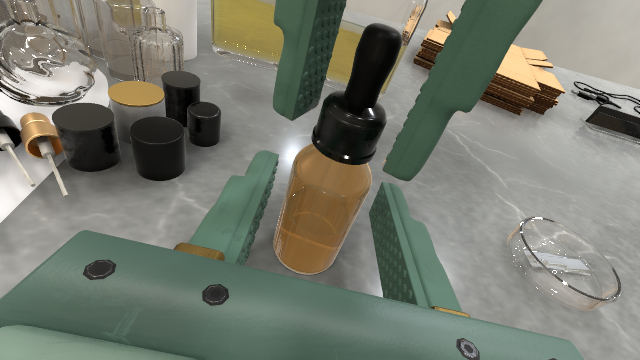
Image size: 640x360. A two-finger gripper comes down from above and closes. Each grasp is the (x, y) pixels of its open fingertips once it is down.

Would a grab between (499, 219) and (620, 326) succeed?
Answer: Yes

